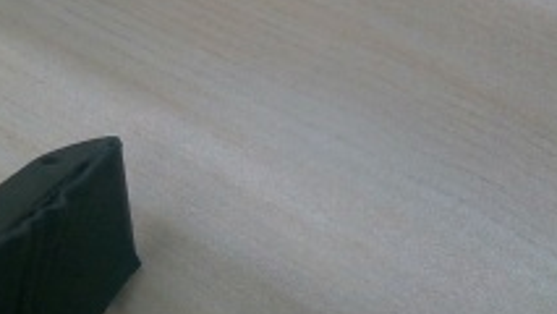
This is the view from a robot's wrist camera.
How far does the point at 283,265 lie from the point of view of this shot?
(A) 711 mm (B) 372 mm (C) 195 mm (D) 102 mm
(D)
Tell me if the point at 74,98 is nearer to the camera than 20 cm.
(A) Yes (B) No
(A)
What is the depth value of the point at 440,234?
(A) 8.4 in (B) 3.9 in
(B)
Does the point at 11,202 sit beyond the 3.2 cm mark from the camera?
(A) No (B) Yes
(B)
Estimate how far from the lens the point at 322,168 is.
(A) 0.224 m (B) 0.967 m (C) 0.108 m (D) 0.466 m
(C)
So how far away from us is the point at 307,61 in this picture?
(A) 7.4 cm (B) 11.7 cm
(B)
